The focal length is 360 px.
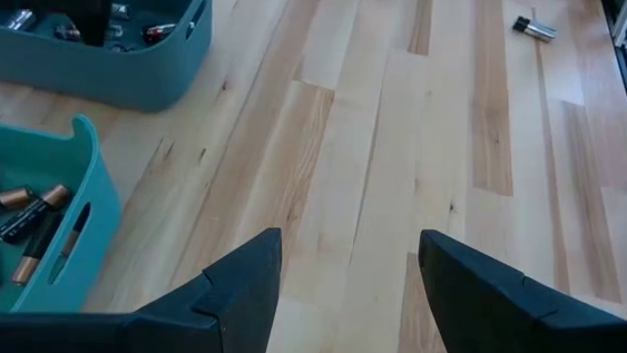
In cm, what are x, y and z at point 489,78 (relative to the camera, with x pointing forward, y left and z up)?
(39.0, -19.2, 10.7)

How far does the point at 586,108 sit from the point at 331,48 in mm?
284

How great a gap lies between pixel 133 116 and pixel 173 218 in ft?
0.348

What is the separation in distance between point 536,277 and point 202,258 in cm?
26.1

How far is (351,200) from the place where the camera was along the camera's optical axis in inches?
11.74

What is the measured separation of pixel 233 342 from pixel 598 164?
0.411 meters

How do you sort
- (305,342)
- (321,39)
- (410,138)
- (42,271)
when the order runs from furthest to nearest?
(321,39) → (410,138) → (305,342) → (42,271)

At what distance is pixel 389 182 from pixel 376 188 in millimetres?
14

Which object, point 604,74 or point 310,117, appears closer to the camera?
point 310,117

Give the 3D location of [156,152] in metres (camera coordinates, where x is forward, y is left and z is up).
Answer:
(0.301, 0.130, 0.020)

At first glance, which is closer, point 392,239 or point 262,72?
point 392,239

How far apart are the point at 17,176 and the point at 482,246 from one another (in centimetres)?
36.5

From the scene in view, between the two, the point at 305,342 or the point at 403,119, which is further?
the point at 403,119

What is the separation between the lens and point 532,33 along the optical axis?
435mm

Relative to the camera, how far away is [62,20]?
356 mm

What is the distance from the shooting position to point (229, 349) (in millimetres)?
63

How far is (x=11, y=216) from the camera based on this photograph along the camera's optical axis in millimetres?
255

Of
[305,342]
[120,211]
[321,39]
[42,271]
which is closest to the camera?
[42,271]

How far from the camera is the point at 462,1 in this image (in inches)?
17.87

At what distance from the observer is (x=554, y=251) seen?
29.5 cm

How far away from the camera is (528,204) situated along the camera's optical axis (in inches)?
12.41

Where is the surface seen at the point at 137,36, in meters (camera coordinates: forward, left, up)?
(0.357, 0.172, 0.137)

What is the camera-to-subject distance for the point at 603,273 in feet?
0.951
